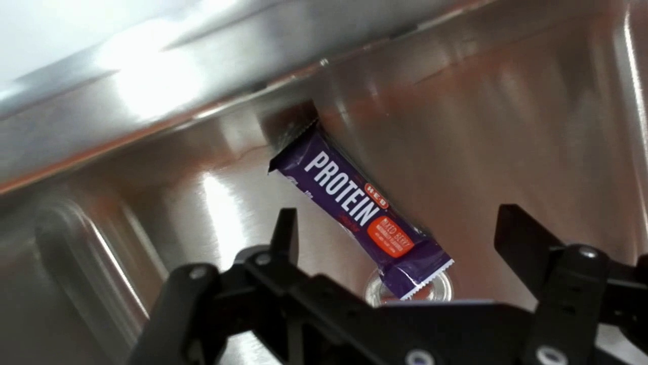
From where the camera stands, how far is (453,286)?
282 millimetres

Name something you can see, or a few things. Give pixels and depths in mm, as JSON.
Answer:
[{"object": "round drain", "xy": [444, 287], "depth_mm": 282}, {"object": "purple bar", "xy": [349, 203], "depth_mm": 246}]

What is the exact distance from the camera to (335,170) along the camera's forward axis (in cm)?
24.0

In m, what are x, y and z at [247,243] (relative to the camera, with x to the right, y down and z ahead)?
(-0.059, 0.048, 0.274)

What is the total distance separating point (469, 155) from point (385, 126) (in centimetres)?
6.1

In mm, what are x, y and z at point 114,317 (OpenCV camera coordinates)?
(-144, 94, 250)

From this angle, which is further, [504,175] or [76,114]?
[504,175]

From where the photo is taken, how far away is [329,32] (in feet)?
0.426

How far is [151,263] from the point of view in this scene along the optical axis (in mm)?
264

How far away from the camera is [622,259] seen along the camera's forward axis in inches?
10.63

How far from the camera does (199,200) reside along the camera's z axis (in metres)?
0.265

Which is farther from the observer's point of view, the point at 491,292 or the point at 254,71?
the point at 491,292

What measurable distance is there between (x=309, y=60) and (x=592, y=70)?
0.204 meters

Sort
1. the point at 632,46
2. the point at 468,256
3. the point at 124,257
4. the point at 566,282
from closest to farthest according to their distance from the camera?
the point at 566,282, the point at 632,46, the point at 124,257, the point at 468,256

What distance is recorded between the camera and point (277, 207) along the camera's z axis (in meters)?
0.266

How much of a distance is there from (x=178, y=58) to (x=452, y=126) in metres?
0.181

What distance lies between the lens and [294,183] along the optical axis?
24.3 cm

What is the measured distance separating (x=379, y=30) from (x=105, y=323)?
0.828 feet
